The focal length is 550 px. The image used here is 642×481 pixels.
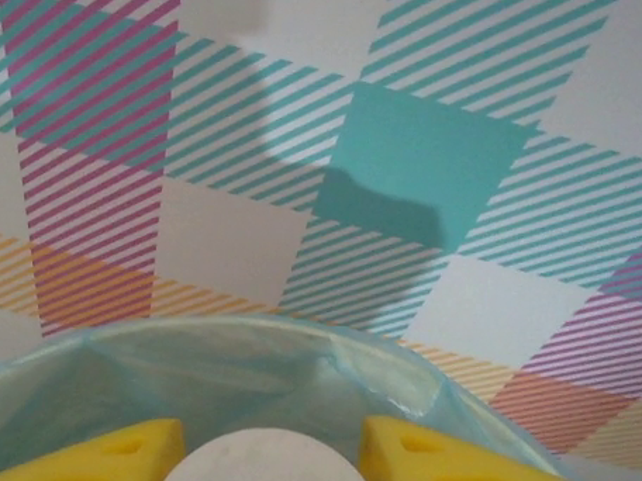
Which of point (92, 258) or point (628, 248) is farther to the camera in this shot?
point (92, 258)

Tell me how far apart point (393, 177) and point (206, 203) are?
0.356 feet

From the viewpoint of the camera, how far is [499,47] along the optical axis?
247 mm

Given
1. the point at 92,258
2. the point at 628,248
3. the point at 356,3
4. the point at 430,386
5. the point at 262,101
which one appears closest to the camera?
the point at 430,386

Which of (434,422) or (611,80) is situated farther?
(611,80)

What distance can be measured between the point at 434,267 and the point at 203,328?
0.610 ft

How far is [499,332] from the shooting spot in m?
0.376

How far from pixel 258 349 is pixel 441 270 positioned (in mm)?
173

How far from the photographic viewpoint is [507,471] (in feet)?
0.240

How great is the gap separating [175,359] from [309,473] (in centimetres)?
13.1

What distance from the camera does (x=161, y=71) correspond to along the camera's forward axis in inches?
10.45

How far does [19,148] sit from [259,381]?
20.8 cm

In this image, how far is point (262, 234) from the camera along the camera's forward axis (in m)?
0.333

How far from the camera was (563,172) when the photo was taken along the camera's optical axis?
28.8 cm

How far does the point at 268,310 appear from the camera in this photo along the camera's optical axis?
38.1 centimetres

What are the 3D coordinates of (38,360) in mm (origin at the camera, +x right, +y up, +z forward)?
(-87, -37, 163)

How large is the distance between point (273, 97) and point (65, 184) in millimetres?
144

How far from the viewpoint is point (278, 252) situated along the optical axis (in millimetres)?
343

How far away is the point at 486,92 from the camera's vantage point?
26.1 centimetres

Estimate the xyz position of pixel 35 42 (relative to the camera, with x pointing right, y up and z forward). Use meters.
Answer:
(-0.141, 0.098, 0.259)

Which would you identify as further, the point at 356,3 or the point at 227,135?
the point at 227,135

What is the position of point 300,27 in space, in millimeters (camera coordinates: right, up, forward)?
(-9, 95, 246)

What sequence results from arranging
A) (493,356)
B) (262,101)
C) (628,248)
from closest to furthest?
(262,101) < (628,248) < (493,356)
